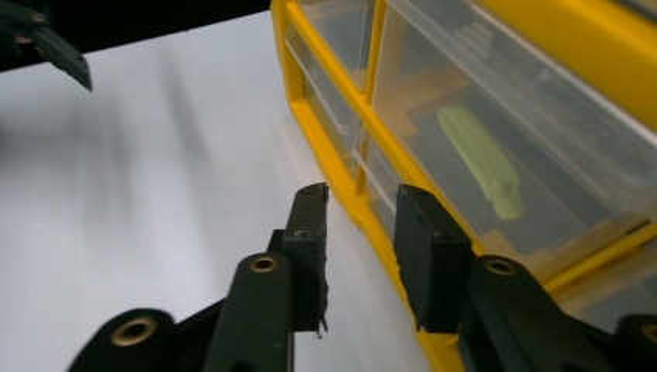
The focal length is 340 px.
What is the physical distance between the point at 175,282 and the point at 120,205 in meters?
0.096

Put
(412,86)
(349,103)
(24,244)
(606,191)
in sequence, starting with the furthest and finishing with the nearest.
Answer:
(24,244)
(349,103)
(412,86)
(606,191)

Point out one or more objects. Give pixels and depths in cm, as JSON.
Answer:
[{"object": "yellow drawer box", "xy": [341, 166], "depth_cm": 28.7}]

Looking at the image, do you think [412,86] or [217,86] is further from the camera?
[217,86]

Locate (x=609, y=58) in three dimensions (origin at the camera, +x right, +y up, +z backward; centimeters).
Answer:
(5.8, 2.6, -6.9)

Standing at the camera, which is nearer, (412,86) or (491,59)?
(491,59)

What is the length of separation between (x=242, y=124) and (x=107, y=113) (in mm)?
148

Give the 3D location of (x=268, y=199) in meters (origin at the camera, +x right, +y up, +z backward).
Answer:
(-0.052, -0.012, -0.298)

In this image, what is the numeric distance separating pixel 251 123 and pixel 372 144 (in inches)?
7.39

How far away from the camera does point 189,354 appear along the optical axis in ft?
0.213

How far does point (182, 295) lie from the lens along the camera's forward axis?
251mm

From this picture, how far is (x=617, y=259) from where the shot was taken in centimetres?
9.4

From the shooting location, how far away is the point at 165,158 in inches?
12.75

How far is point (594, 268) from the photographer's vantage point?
10.0 centimetres

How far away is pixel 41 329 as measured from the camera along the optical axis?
239mm

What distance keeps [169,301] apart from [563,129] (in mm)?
261

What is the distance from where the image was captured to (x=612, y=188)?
0.082 m

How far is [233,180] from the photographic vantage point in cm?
31.0
